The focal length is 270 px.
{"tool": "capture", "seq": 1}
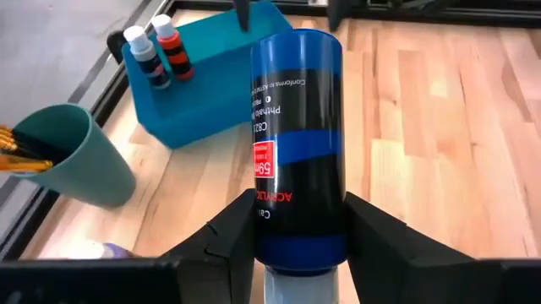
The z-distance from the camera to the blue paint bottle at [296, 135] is 0.08 m.
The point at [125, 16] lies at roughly 2.06 m from the camera.
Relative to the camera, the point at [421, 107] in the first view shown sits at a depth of 0.41 m.
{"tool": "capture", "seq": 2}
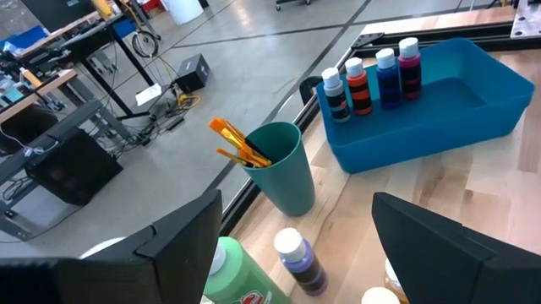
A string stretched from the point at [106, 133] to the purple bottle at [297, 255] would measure 2.98 m.
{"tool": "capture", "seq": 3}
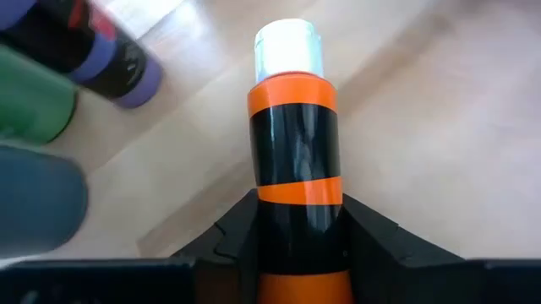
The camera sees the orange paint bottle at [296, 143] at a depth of 0.09 m.
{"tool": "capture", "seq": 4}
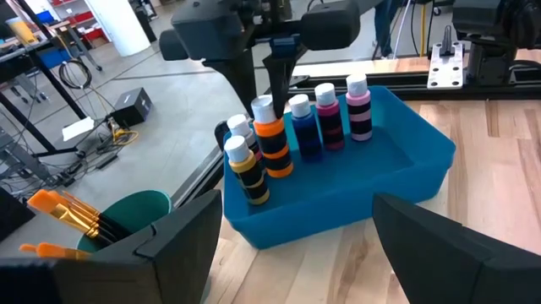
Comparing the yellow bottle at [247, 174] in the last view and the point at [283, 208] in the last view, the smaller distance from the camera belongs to the point at [283, 208] in the last view.
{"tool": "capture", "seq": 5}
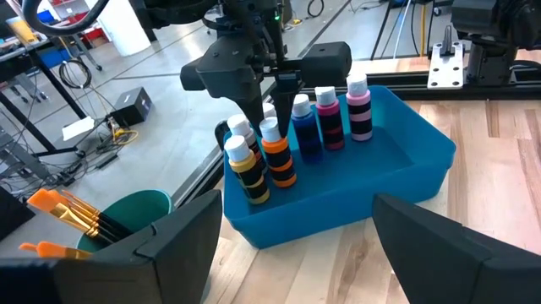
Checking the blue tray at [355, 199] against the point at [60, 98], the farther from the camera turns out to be the point at [60, 98].
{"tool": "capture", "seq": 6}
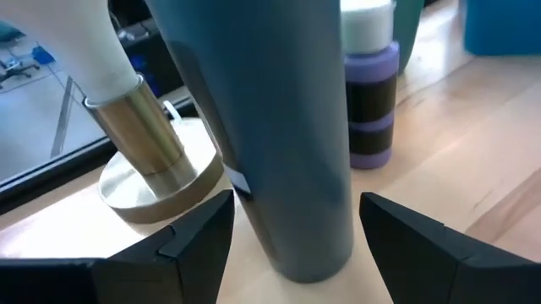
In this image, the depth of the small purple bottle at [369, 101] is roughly 0.15 m.
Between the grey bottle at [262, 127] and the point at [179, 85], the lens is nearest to the grey bottle at [262, 127].
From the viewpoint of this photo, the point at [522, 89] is 0.21 m away.
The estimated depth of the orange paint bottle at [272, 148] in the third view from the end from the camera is 0.31 m.
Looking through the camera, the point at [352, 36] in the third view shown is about 0.13 m away.
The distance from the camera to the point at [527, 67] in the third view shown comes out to 0.11 m.
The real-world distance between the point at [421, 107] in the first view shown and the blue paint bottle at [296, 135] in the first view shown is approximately 0.39 m.
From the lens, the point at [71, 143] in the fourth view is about 2.71 m away.
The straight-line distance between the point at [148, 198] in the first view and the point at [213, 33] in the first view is 0.29 m.
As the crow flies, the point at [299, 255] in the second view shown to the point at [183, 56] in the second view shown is 4.44 m.
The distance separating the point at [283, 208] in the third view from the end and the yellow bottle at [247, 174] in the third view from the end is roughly 0.08 m.
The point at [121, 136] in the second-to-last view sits 2.74 m from the camera.
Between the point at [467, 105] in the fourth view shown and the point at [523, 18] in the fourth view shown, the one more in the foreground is the point at [523, 18] in the fourth view shown.
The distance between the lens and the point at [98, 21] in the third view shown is 0.10 m.
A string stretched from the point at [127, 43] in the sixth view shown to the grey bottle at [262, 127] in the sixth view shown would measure 2.49 m.
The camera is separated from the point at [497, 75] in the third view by 0.12 m.
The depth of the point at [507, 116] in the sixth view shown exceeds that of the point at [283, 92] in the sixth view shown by 0.12 m.
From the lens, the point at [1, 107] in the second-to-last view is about 2.51 m away.
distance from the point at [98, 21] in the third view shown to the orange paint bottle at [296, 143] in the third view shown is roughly 0.09 m
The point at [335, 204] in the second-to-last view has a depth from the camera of 0.29 m.
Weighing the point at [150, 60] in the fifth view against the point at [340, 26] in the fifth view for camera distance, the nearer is the point at [340, 26] in the fifth view.
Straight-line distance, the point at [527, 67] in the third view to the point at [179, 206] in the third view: 0.16 m.
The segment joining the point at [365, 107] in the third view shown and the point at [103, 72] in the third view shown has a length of 0.11 m.
